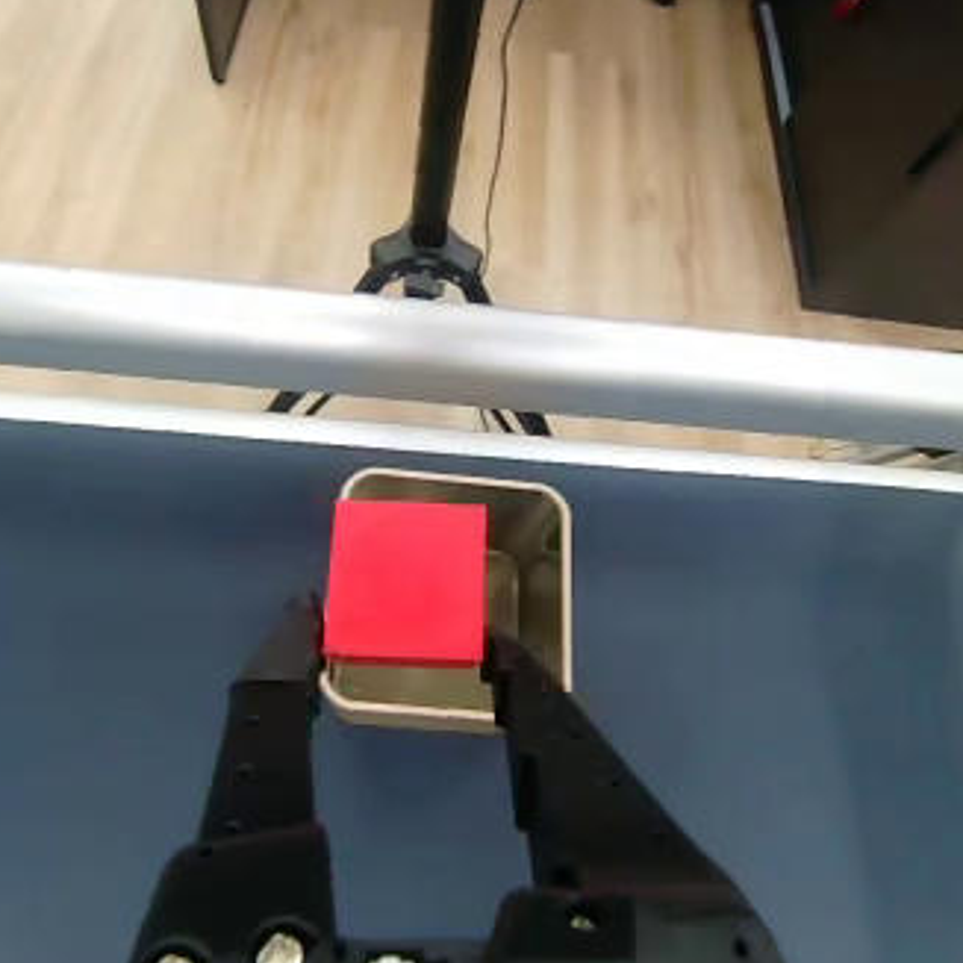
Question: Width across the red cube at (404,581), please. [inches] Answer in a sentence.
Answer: The real width of the red cube at (404,581) is roughly 1.3 inches.

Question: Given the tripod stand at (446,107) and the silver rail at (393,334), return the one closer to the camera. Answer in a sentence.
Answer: For the tripod stand at (446,107) versus the silver rail at (393,334), closer to the camera is the silver rail.

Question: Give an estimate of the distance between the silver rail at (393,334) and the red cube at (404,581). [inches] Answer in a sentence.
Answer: As the crow flies, the silver rail at (393,334) to the red cube at (404,581) is 4.5 inches.

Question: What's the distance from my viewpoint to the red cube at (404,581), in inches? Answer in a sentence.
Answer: Looking through the camera, the red cube at (404,581) is about 5.9 inches away.

